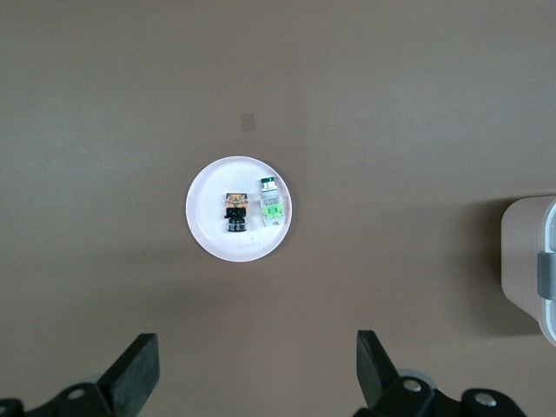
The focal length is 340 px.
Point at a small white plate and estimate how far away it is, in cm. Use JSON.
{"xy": [213, 232], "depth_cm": 60.4}
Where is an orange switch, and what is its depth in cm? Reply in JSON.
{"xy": [234, 212], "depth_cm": 57.9}
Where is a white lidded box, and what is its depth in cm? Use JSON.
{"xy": [530, 268], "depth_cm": 49.9}
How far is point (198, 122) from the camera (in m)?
0.582
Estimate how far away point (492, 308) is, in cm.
61.7
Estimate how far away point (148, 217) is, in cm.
60.1
